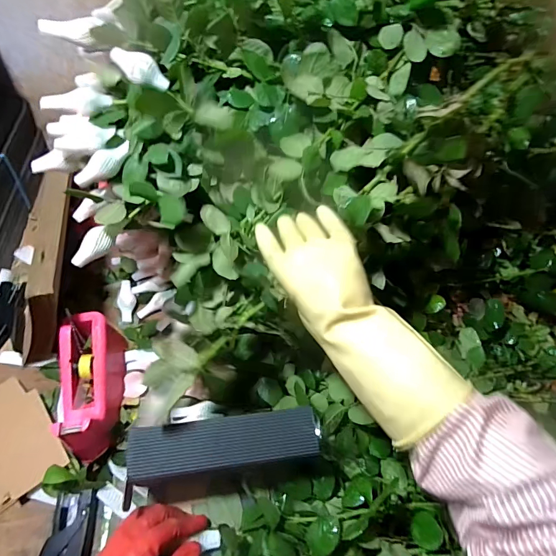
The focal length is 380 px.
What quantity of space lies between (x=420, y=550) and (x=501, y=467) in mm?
215

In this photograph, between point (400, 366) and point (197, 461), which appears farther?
point (197, 461)

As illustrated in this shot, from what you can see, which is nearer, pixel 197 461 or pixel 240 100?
pixel 197 461

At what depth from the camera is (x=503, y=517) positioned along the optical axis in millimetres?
285

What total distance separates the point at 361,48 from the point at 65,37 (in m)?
0.408

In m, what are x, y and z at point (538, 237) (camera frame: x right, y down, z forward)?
(0.517, -0.080, 0.756)

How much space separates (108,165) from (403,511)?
0.562 metres

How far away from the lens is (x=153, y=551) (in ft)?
1.259

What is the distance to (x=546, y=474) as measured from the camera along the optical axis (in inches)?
11.22

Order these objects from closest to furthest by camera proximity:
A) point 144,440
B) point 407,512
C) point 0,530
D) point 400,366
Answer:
point 400,366
point 144,440
point 407,512
point 0,530

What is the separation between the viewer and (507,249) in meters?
0.712

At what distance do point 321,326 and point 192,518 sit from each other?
0.894 feet

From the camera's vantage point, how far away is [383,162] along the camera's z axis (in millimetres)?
487

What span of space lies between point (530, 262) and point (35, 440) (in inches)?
35.52

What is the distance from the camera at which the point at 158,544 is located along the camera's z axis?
0.390 metres

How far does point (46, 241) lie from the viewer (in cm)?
55.0

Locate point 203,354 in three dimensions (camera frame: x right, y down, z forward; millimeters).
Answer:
(-87, 89, 441)

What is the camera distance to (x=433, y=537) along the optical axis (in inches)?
17.20

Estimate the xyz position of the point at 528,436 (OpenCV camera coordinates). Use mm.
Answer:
(207, 131, 314)

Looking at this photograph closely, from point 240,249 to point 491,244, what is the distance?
0.477m

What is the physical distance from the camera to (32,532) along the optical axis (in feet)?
1.713

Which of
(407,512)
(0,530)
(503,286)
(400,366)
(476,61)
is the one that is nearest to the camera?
(400,366)

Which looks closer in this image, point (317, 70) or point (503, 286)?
point (317, 70)
